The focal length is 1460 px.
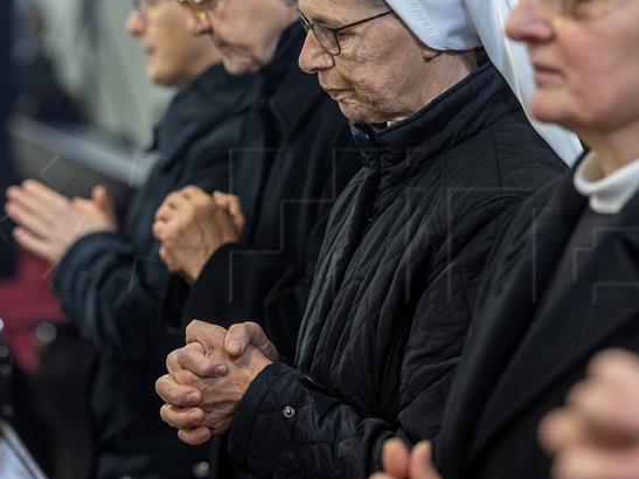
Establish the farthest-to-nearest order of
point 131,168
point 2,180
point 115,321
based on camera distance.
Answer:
1. point 131,168
2. point 2,180
3. point 115,321

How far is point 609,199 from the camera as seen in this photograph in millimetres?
1854

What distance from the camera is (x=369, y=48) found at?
2425mm

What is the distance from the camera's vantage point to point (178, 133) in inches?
136

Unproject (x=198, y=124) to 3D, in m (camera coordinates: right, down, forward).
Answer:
(-0.28, -0.27, 3.39)

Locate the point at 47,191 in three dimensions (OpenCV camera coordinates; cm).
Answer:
(-69, -12, 369)

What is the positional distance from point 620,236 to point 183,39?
2022 mm

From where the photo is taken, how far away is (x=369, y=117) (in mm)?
2451

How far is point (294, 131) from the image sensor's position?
2991mm

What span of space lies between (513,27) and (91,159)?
433 cm

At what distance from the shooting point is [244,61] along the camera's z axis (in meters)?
3.19

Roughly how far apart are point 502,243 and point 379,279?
0.27 meters

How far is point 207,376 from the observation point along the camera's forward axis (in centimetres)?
241

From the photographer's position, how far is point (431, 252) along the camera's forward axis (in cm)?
223

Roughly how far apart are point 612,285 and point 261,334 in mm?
863

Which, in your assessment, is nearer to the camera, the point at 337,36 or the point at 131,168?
the point at 337,36

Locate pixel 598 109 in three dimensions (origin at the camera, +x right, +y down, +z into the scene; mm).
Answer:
(343, -160, 1786)

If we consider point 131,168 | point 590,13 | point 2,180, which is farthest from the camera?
point 131,168

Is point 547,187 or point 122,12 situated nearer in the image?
point 547,187

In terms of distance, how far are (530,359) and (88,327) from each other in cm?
183

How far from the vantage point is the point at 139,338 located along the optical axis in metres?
3.28

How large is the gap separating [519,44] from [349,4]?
30 centimetres
